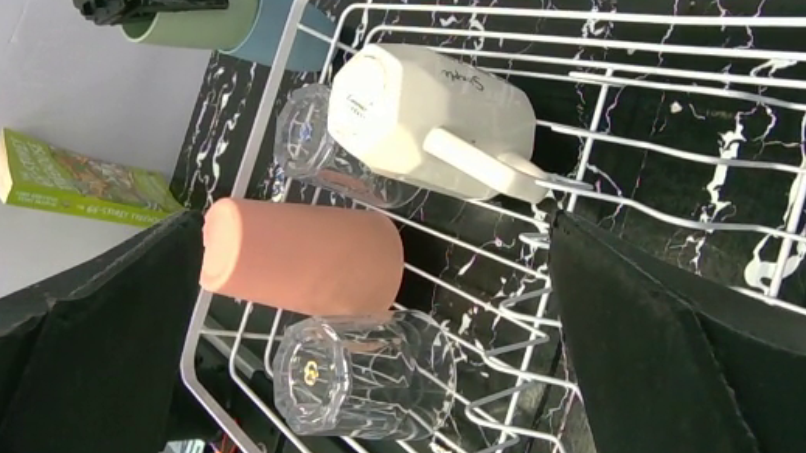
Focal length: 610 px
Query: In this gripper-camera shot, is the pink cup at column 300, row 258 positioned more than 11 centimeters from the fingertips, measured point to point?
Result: yes
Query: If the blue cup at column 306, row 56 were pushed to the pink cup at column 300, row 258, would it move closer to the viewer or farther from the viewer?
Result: closer
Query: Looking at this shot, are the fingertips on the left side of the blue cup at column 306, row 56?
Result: no
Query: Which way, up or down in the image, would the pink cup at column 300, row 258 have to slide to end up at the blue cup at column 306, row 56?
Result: up
